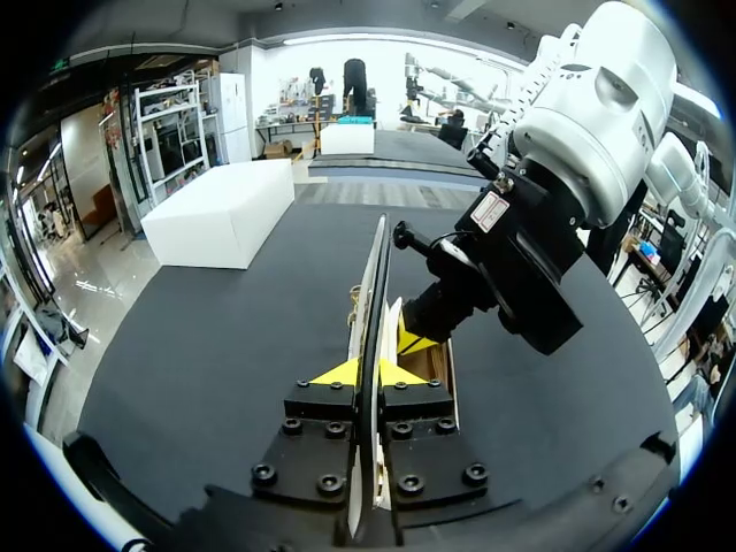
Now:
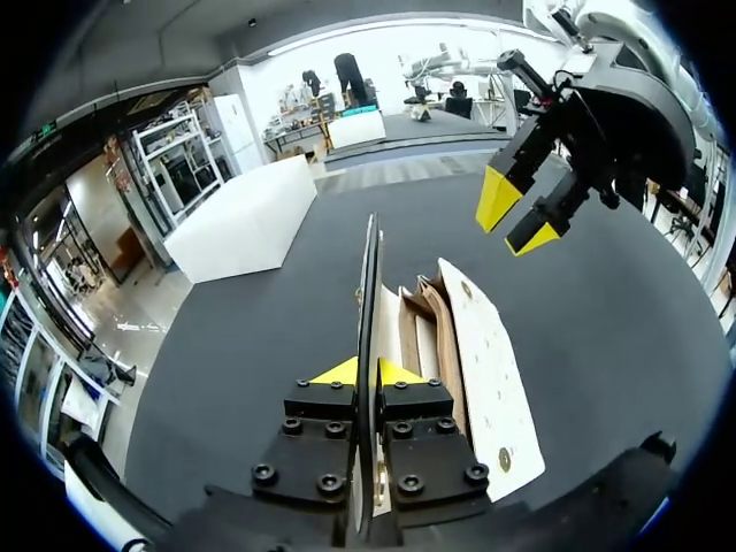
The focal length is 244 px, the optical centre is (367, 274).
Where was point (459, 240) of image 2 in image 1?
[419, 275]
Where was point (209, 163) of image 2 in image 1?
[199, 139]
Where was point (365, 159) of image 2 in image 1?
[348, 172]
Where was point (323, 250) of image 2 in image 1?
[291, 259]
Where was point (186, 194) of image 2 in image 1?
[170, 165]
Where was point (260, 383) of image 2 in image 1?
[215, 378]
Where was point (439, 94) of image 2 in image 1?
[437, 119]
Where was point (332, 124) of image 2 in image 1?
[326, 129]
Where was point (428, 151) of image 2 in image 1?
[411, 176]
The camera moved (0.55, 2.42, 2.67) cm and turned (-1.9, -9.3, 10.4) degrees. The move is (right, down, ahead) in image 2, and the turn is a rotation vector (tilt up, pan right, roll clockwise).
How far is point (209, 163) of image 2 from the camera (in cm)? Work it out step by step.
Match in image 1: (199, 139)
Lens distortion: too large to triangulate
Depth by eye ≈ 280.2 cm
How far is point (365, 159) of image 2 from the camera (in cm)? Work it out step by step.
Match in image 1: (348, 172)
Lens distortion: too large to triangulate
Depth by eye ≈ 109.0 cm
